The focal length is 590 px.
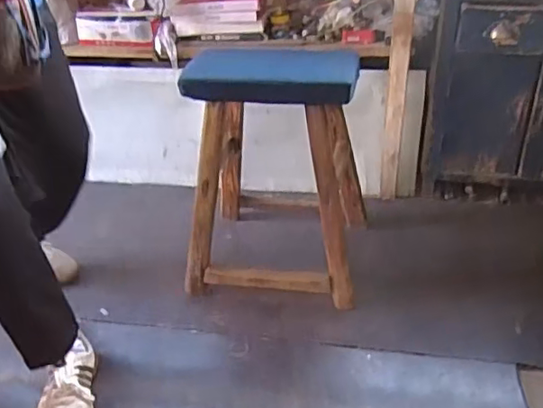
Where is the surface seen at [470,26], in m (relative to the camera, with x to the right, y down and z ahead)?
(0.425, -0.378, 1.264)

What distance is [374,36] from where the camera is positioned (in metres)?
1.38

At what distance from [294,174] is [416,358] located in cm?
62.9

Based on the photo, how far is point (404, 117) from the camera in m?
1.43

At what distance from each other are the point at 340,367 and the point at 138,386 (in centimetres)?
37.4

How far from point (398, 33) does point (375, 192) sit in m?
0.42

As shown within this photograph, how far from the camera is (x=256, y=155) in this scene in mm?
1570

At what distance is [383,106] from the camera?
1421 millimetres

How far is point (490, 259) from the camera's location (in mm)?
1249

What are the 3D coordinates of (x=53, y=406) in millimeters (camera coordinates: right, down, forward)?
(-357, 332, 951)

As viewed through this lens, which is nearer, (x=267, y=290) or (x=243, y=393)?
(x=243, y=393)

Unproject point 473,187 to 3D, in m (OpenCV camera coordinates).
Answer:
(0.519, -0.041, 1.508)

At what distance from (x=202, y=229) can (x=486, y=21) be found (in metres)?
0.74

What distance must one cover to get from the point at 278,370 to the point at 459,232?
564 mm

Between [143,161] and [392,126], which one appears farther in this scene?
[143,161]

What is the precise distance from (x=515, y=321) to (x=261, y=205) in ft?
2.08

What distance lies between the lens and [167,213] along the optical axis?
148.8 cm

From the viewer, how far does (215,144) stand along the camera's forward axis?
1.13 metres

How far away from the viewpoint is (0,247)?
86.7 centimetres

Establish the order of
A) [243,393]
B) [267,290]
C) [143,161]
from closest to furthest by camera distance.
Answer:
[243,393]
[267,290]
[143,161]

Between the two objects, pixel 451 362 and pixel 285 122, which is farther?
pixel 285 122

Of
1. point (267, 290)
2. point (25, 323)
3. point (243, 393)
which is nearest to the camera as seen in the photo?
point (25, 323)

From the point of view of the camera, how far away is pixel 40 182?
99.5 centimetres
